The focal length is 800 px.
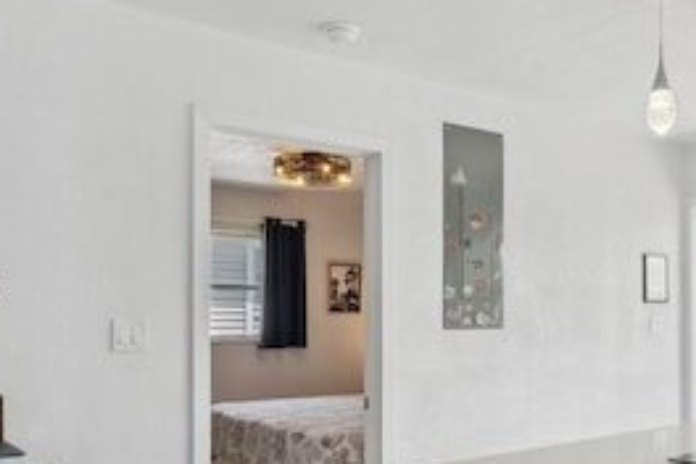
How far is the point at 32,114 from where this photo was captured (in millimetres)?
2868

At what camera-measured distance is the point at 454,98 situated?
3.90 metres

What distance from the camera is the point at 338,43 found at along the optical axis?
330cm

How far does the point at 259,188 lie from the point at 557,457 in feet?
16.4

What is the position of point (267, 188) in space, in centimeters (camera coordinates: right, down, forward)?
(-62, -33, 690)

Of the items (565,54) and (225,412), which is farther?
(225,412)

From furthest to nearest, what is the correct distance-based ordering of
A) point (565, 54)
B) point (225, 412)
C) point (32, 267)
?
point (225, 412) → point (565, 54) → point (32, 267)

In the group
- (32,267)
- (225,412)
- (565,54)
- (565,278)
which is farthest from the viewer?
(225,412)

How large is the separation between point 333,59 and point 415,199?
0.70 metres

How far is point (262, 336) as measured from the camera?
6.71m

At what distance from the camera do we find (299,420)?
4.78 meters

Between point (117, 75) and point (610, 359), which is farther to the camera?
point (610, 359)

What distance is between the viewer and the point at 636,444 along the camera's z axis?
7.57ft

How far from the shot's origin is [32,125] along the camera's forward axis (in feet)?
9.39

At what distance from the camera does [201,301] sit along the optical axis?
312 centimetres

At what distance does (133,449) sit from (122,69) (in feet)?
4.36

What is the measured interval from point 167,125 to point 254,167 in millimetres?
3113

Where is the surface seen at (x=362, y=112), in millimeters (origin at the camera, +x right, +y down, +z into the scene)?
(85, -508, 3594)

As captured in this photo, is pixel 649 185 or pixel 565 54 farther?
pixel 649 185

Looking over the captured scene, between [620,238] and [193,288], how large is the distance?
2.61 metres

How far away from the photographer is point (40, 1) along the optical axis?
2.91 meters

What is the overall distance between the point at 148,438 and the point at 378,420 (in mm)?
999

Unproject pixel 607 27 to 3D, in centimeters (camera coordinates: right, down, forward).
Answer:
(99, -77, 303)
